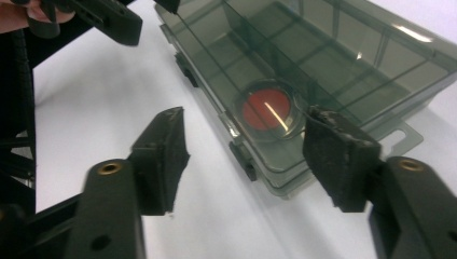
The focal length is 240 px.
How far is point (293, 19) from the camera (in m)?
0.247
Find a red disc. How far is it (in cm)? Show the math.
Position in the image: (267, 105)
Opposite edges: (243, 109), (289, 109)
Size in pixels = 289 - 243 = 46 px
Physical size ≈ 4.1 cm
Depth = focal length * physical size / size in pixels = 240 * 4.1 / 46 = 21.4 cm
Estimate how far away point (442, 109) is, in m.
0.164
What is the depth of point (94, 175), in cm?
6.9
